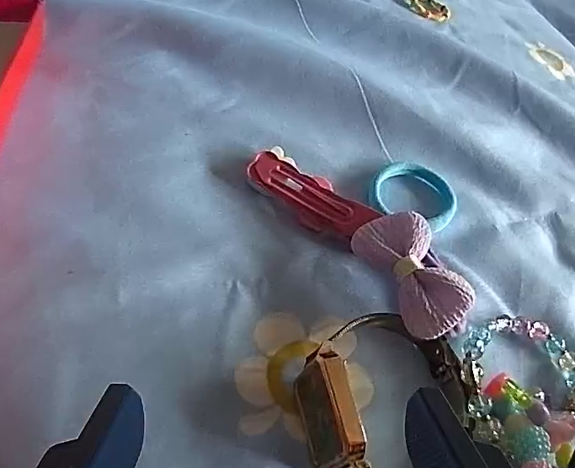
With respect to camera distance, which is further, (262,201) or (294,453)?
(262,201)

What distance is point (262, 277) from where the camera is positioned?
0.588 feet

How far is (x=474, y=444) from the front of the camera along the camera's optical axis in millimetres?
89

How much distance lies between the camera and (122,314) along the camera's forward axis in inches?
6.18

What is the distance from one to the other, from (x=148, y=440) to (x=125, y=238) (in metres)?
0.070

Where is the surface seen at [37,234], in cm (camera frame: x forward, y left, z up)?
(16.6, 8.6, 0.1)

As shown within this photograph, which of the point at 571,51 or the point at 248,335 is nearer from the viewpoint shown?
the point at 248,335

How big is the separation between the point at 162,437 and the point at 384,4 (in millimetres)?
292

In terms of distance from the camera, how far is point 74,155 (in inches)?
7.44

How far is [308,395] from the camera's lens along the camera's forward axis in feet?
0.493

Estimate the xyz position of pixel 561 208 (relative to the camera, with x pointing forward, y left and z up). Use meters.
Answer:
(0.240, -0.139, 0.014)

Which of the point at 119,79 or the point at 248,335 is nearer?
the point at 248,335

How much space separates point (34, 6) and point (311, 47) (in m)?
0.135

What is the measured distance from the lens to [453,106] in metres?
0.252

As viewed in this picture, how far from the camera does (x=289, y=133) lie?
21.9 centimetres

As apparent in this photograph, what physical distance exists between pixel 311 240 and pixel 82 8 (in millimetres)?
165

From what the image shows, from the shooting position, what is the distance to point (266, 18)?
0.257 metres
